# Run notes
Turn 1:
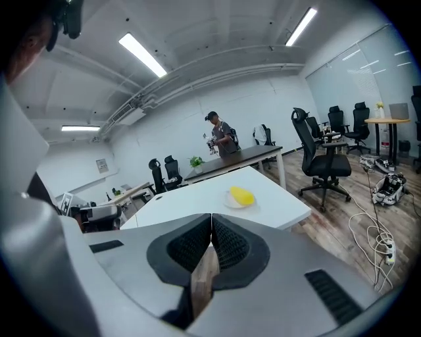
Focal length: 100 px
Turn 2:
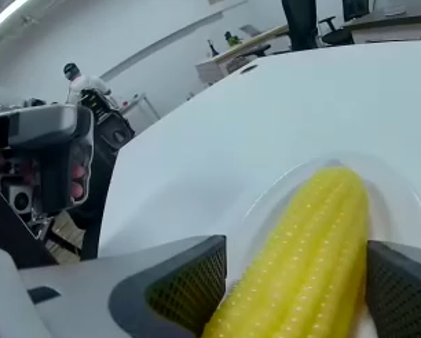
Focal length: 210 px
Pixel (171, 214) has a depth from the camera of 0.28 m.
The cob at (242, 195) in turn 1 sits 0.35 m from the camera.
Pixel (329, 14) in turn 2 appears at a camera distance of 2.34 m.
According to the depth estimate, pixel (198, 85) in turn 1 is 2.38 m from the camera.
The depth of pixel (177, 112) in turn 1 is 3.02 m.
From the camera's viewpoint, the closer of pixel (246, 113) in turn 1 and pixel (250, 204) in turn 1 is pixel (250, 204) in turn 1.
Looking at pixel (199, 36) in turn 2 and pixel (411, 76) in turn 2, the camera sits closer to pixel (411, 76) in turn 2.
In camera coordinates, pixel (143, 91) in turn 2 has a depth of 4.52 m.
